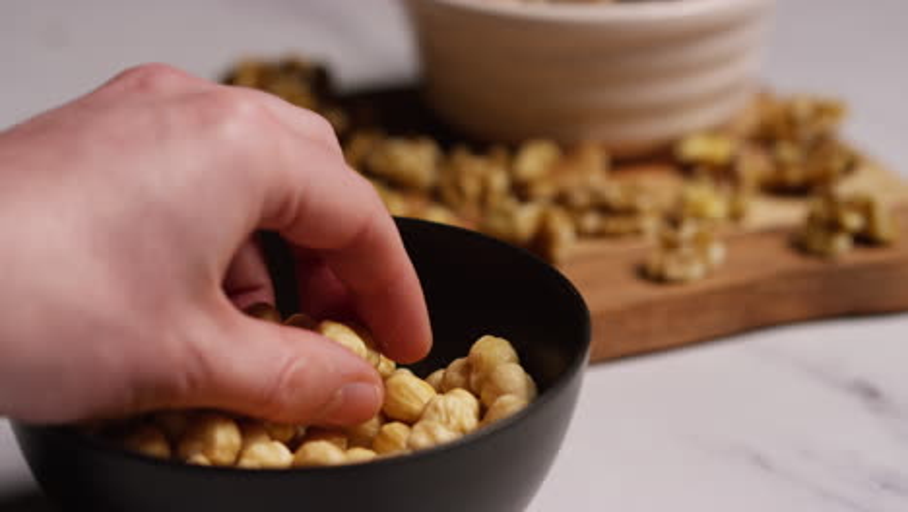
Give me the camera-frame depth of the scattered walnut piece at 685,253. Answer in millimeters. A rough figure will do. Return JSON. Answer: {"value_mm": 599}
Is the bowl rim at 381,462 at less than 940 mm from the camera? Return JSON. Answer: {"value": true}
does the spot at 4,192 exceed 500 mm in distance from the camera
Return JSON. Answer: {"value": false}
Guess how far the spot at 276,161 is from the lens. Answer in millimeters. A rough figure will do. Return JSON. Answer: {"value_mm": 402}
